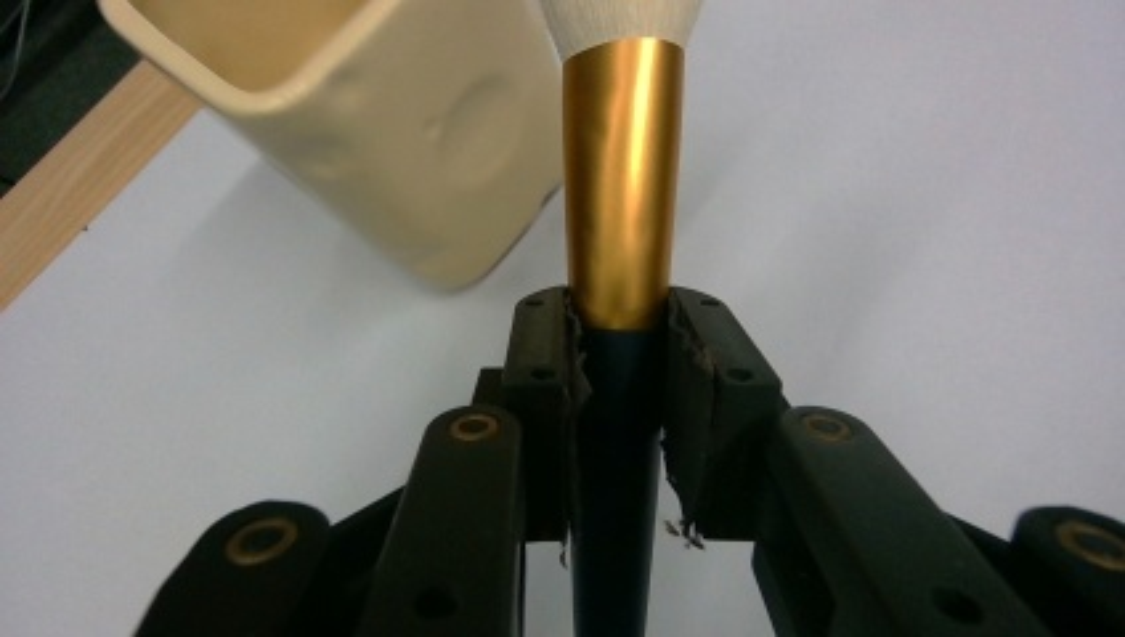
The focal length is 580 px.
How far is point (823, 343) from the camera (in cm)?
18.6
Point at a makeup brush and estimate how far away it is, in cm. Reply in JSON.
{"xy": [619, 35], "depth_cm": 8.0}
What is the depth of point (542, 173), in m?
0.202
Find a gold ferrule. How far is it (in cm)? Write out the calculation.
Position in the image: (622, 78)
Edges: (623, 41), (623, 327)
Size in pixels = 327 - 41 = 286 px
Physical size ≈ 4.1 cm
Depth = focal length · physical size / size in pixels = 580 · 4.1 / 286 = 8.3 cm
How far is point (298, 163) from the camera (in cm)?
13.2
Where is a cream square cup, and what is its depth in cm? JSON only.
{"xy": [388, 96], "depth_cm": 12.9}
